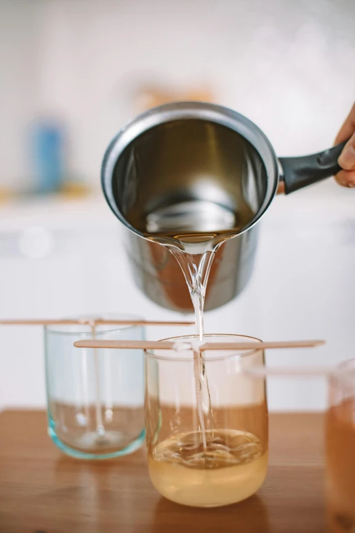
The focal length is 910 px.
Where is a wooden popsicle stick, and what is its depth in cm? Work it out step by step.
Position in the image: (203, 347)
Edges: (74, 345), (321, 345)
Apparent size = 321 - 74 = 247 px
Physical size: about 14.5 cm
Distance from the camera = focal length * physical size / apparent size = 910 * 14.5 / 247 = 53.4 cm
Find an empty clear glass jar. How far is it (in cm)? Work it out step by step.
Position in the image: (94, 391)
Edges: (86, 324), (103, 457)
Apparent size = sqrt((103 - 86)^2 + (457 - 324)^2) = 134 px
Physical size: about 9.1 cm
Distance from the camera = focal length * physical size / apparent size = 910 * 9.1 / 134 = 61.8 cm
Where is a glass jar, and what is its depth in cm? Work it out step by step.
Position in the image: (202, 430)
Edges: (206, 335), (210, 506)
Apparent size = sqrt((210 - 206)^2 + (506 - 335)^2) = 171 px
Physical size: about 9.9 cm
Distance from the camera = focal length * physical size / apparent size = 910 * 9.9 / 171 = 52.7 cm
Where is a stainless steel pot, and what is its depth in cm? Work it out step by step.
Position in the image: (197, 192)
Edges: (128, 255), (262, 135)
Apparent size = sqrt((262 - 128)^2 + (255 - 135)^2) = 180 px
Physical size: about 12.7 cm
Distance from the camera = focal length * physical size / apparent size = 910 * 12.7 / 180 = 64.2 cm
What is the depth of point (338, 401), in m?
0.483
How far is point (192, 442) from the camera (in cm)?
52.9
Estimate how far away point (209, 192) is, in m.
0.644
